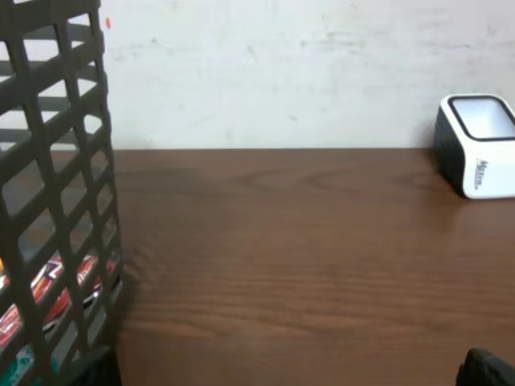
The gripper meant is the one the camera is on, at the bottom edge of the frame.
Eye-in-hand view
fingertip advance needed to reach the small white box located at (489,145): 38.0 centimetres.
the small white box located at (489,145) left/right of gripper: Right.
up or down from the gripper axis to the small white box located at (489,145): Down.
